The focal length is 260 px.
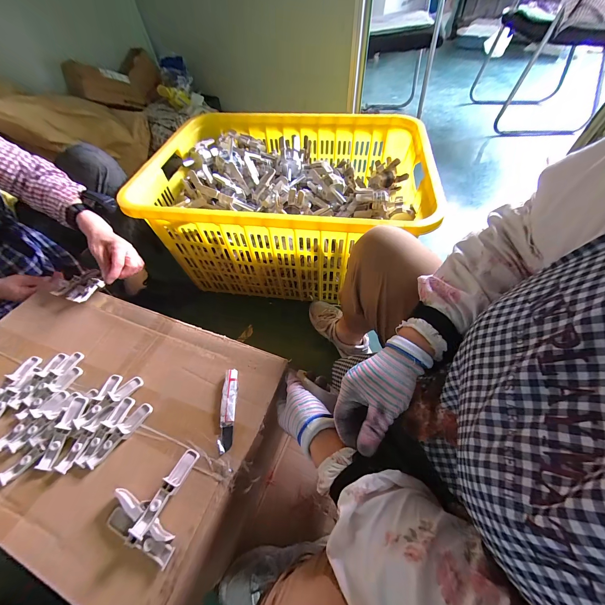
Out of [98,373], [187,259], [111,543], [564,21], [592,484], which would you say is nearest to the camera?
[592,484]

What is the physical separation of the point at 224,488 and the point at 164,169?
89.1 cm

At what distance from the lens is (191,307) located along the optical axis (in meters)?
0.968

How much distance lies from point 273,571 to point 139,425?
36.2 cm

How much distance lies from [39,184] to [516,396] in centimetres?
88.3

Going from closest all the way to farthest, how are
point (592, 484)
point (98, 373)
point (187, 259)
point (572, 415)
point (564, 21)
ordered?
1. point (592, 484)
2. point (572, 415)
3. point (98, 373)
4. point (187, 259)
5. point (564, 21)

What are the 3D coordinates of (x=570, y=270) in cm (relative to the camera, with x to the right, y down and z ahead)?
(20.0, -2.4, 19.1)

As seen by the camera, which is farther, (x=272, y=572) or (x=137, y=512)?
(x=272, y=572)

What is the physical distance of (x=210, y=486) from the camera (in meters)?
0.344

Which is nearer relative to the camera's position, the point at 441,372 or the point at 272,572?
the point at 441,372

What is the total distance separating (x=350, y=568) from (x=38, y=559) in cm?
37.3

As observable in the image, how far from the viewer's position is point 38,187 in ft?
1.841

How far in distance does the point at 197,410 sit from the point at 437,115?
7.463 ft

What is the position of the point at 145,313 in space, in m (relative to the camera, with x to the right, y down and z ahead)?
(-0.314, 0.022, 0.512)

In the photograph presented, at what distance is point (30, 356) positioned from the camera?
1.551 ft

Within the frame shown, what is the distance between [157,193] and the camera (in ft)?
2.542

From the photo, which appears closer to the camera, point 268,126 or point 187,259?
point 187,259

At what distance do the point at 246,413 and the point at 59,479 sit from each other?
0.876ft

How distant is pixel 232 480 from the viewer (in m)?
0.351

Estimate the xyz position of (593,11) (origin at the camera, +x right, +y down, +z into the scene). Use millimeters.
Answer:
(1169, -1169, 1027)

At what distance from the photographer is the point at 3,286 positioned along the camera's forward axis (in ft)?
1.792

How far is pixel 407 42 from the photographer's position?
4.752 feet

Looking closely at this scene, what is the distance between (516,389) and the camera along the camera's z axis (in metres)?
0.173
